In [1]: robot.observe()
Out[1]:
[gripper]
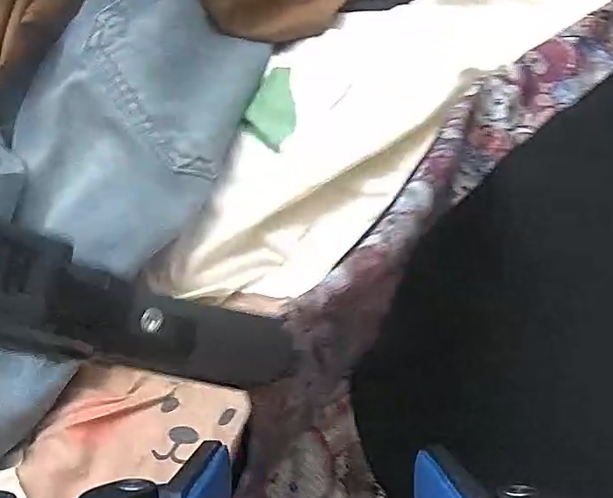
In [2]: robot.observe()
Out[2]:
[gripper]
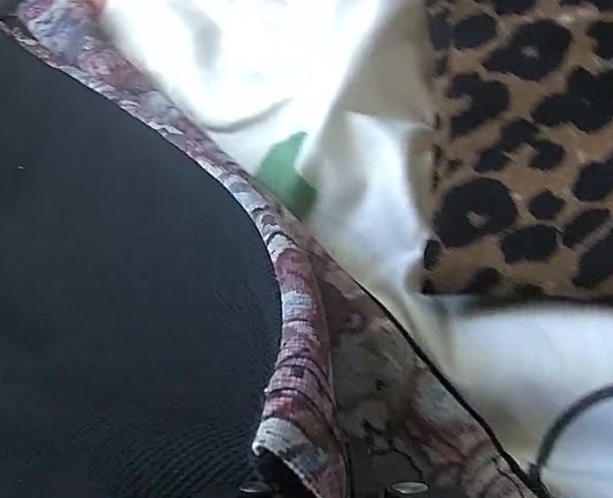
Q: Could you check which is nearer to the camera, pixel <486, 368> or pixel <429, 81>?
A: pixel <486, 368>
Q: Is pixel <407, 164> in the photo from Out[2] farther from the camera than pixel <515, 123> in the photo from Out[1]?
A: No.
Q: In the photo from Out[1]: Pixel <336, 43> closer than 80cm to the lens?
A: Yes.
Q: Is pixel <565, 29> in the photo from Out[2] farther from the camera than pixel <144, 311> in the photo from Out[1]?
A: Yes.
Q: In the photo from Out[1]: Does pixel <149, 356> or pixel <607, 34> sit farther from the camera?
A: pixel <607, 34>
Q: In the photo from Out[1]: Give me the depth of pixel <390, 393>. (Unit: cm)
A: 28.5
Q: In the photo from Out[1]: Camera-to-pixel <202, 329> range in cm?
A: 16.2
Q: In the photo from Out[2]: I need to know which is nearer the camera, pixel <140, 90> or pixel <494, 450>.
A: pixel <494, 450>
